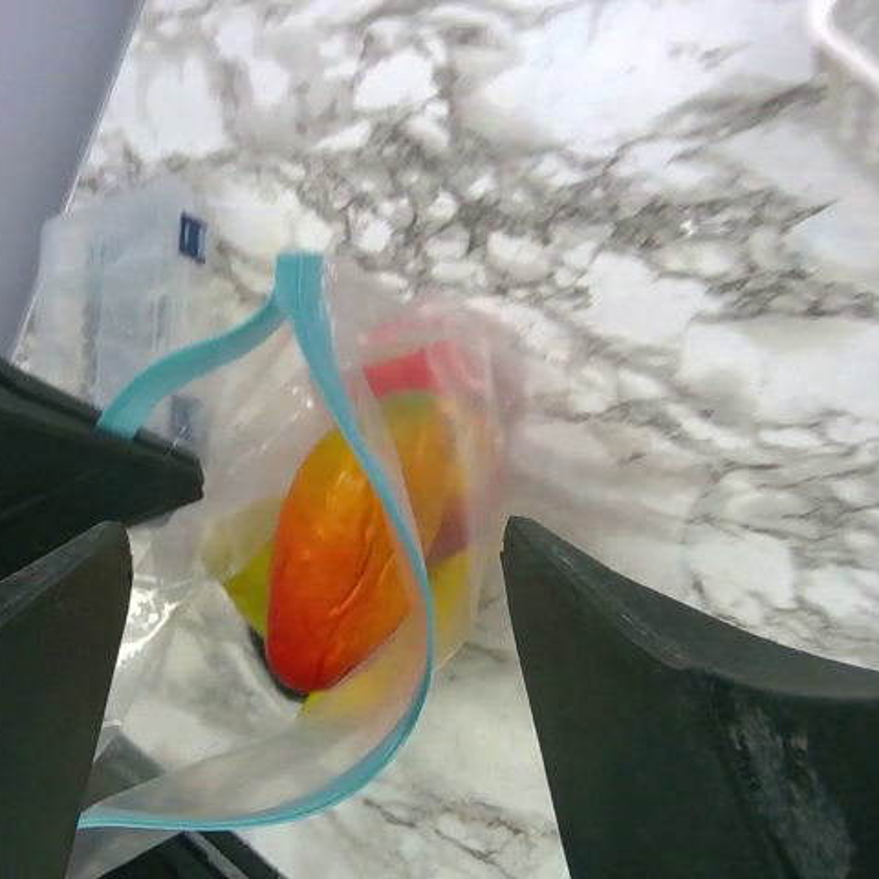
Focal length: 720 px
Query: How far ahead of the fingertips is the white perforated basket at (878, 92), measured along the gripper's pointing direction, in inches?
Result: 6.6 inches ahead.
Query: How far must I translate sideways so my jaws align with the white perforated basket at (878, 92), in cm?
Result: For the white perforated basket at (878, 92): 19.1 centimetres right.
